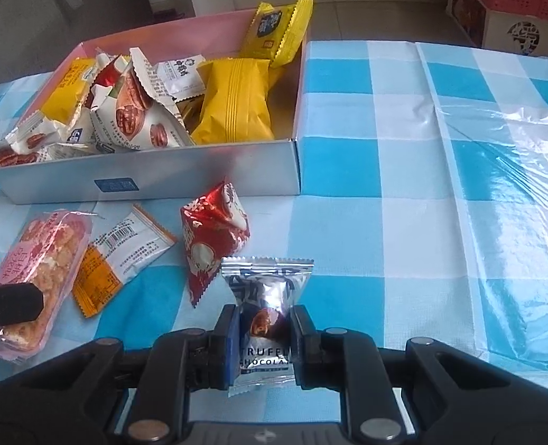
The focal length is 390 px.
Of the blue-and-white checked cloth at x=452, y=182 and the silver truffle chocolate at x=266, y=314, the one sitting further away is the blue-and-white checked cloth.
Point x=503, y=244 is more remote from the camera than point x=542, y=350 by 41 millimetres.
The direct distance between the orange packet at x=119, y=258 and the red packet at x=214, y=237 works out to 75 millimetres.
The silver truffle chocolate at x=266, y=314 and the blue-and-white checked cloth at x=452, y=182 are 171 millimetres apart.
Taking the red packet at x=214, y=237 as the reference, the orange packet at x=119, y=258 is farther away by 33 millimetres.
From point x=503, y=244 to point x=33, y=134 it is 331 millimetres.
